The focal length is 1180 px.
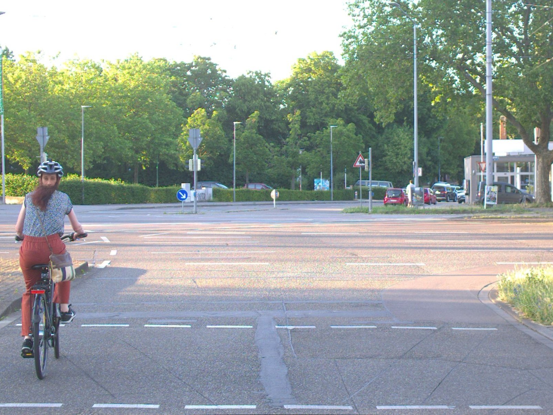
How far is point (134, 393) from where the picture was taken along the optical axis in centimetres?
910

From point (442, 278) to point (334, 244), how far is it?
776cm

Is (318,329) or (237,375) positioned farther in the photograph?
(318,329)

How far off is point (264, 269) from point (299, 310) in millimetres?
6095

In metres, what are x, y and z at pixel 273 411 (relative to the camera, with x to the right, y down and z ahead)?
(-0.02, 1.44, 8.40)

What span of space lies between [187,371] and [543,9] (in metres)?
53.5

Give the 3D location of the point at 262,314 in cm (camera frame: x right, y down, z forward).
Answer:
(-16, 126, 1401)

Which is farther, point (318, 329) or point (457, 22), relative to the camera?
point (457, 22)

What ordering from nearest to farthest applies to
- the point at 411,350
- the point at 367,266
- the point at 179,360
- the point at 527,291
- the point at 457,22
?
the point at 179,360
the point at 411,350
the point at 527,291
the point at 367,266
the point at 457,22

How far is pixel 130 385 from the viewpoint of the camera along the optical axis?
30.7 feet

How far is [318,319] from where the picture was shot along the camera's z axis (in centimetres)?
1384

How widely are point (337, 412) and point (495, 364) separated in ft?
9.20

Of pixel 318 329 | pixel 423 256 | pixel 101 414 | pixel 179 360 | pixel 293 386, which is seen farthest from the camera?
pixel 423 256

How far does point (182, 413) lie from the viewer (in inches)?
328

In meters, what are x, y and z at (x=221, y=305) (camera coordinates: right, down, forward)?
(-0.70, 1.25, 15.14)

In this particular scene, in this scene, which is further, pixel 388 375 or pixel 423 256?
pixel 423 256

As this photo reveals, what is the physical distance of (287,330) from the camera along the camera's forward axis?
12930 mm

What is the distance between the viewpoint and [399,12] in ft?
222

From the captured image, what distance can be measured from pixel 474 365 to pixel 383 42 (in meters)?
53.9

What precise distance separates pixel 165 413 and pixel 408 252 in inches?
670

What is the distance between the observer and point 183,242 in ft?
91.3

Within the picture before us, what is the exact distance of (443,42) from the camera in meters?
61.0

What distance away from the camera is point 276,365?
10468 millimetres
